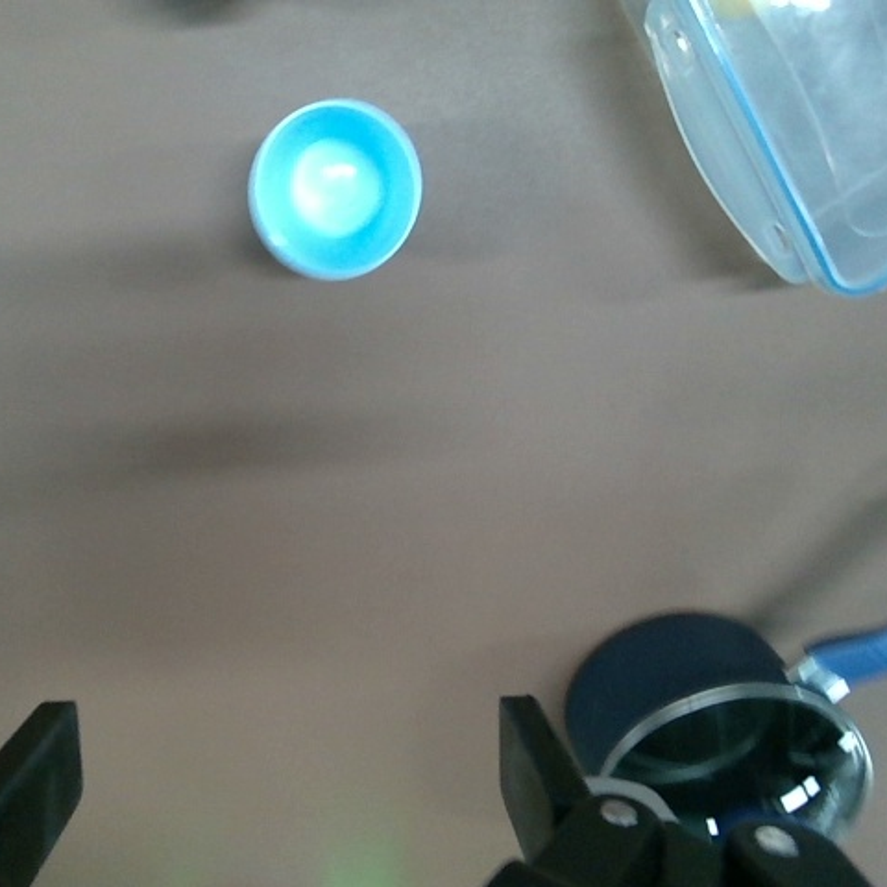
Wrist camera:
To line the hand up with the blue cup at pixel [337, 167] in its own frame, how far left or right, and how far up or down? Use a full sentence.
Aligning the claw with the blue cup at pixel [337, 167] in gripper coordinates takes 0.5 in to the right and 7.2 in up.
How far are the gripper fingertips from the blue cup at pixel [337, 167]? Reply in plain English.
Straight-line range from the fingertips to the blue cup at pixel [337, 167]: 12.1 in.
